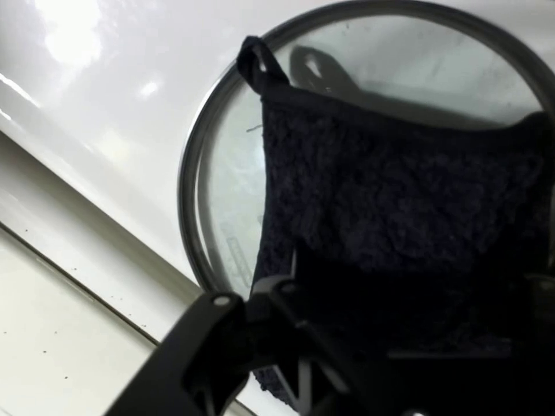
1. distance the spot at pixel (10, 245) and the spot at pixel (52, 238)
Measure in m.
0.020 m
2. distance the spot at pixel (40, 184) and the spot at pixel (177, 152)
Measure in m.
0.076 m
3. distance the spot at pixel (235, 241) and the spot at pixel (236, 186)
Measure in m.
0.031 m
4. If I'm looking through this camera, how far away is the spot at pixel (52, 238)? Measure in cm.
23.6 cm
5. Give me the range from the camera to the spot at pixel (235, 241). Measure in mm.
226 mm
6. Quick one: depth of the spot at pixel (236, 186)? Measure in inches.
8.5 in
